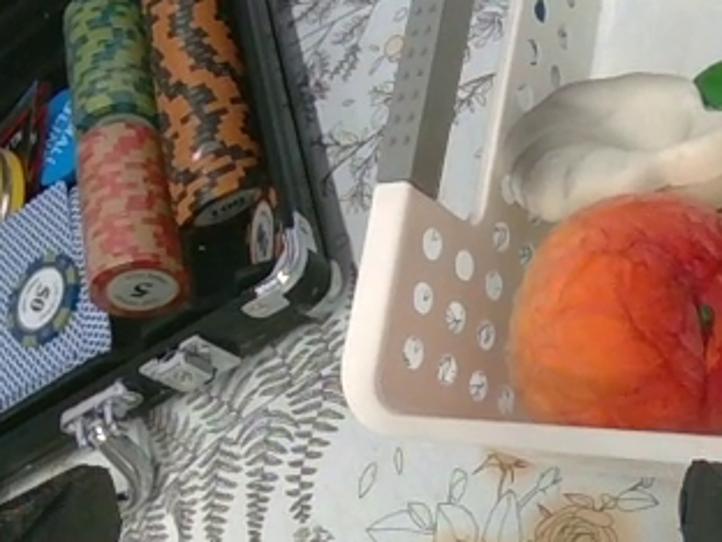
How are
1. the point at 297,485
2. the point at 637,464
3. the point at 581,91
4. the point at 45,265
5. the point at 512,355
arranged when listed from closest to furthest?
the point at 637,464 < the point at 512,355 < the point at 581,91 < the point at 297,485 < the point at 45,265

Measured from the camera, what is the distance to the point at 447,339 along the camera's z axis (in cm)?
26.2

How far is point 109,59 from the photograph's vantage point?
1.393ft

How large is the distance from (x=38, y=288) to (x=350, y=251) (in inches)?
5.44

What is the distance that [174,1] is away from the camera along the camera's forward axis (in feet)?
1.367

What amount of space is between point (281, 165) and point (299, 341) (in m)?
0.064

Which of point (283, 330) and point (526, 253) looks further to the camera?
point (283, 330)

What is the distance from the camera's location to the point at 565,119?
27.8cm

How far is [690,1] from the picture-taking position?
322 millimetres

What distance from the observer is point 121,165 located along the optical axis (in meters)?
0.393

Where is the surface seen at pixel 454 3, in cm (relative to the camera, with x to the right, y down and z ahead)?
(2.5, -7.0, 27.3)

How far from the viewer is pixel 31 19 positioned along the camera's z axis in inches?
19.09

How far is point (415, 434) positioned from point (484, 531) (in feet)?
0.288

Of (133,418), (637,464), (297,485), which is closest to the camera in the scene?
(637,464)

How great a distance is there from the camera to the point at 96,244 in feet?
1.243

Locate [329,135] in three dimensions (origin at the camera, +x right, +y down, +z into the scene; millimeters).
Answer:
(-12, -52, 399)

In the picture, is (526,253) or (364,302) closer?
(364,302)

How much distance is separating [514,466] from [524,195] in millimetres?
86

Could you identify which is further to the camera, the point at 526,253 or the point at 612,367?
the point at 526,253

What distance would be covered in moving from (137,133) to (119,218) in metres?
0.042

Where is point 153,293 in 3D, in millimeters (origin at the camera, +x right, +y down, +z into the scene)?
(-78, 9, 385)

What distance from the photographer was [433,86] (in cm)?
26.4

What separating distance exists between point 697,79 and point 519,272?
74mm
